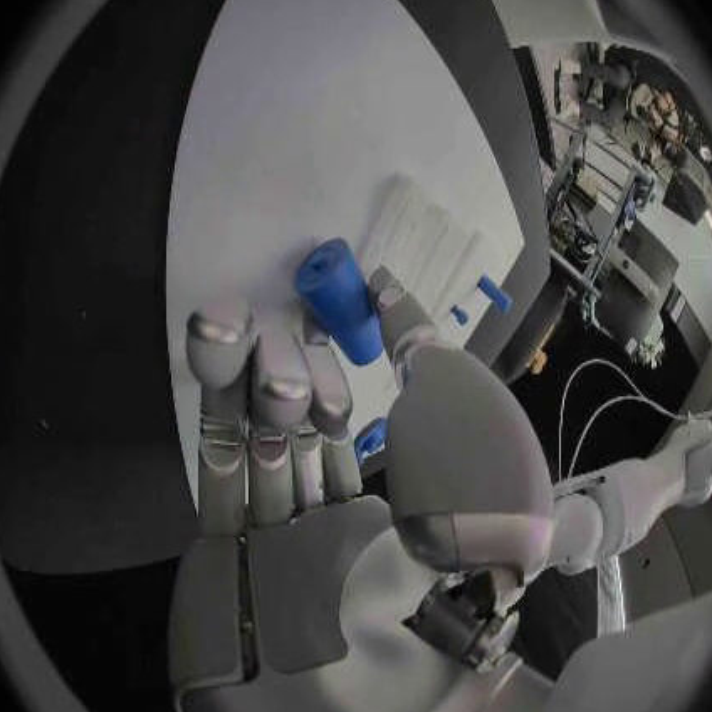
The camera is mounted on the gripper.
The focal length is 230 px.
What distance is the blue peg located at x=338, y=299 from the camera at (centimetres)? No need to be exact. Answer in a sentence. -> Looking through the camera, the blue peg located at x=338, y=299 is about 12 centimetres away.
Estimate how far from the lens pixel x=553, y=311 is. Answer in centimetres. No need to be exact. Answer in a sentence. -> In this image, the depth of pixel x=553, y=311 is roughly 104 centimetres.
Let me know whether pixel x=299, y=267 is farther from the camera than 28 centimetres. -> no
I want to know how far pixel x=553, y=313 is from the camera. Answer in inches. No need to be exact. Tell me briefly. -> The z-distance from the camera to pixel x=553, y=313 is 41 inches.
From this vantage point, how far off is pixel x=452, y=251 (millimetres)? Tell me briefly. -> Measured from the camera, pixel x=452, y=251 is 181 millimetres away.
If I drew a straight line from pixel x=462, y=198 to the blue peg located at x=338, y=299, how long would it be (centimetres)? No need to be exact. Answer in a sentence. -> In the real scene, pixel x=462, y=198 and the blue peg located at x=338, y=299 are separated by 13 centimetres, point to point.
